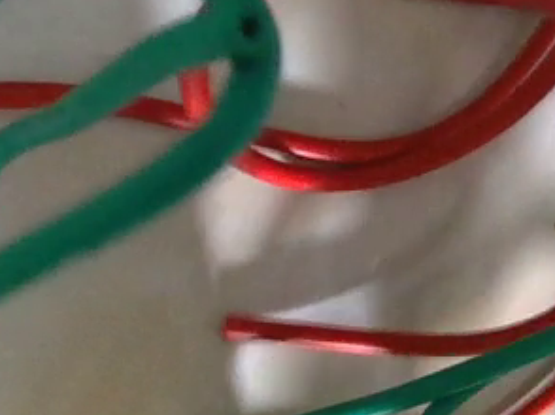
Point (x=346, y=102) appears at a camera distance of 10.3 centimetres.
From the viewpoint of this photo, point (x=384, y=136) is 10.4 centimetres away.
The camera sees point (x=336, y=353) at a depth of 10.2 centimetres.
